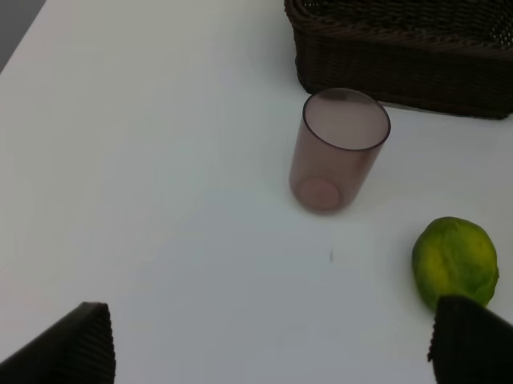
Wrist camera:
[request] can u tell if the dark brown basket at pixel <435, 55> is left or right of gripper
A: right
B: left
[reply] A
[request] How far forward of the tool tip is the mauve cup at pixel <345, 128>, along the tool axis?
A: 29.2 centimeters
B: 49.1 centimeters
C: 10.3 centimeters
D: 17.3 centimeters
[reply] A
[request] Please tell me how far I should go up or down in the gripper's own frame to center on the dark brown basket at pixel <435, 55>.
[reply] 1.7 centimeters up
